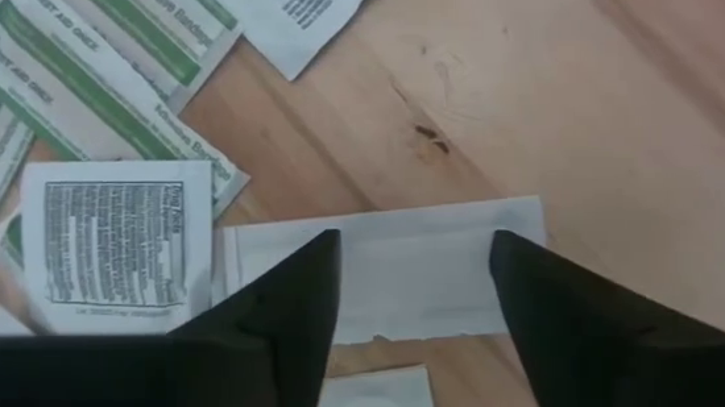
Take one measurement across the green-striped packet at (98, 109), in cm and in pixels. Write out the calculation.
Real size ≈ 2.9 cm
Opposite edges: (58, 156), (133, 70)
Size in pixels = sqrt((133 - 58)^2 + (156 - 70)^2) = 114 px
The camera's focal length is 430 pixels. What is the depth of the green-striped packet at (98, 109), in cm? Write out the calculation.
Depth = focal length * real size / size in pixels = 430 * 2.9 / 114 = 10.9 cm
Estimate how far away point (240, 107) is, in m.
0.10
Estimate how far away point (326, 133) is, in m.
0.10
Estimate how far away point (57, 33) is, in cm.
10.5
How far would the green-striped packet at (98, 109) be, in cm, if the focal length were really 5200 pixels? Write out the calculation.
Depth = focal length * real size / size in pixels = 5200 * 2.9 / 114 = 132.3 cm
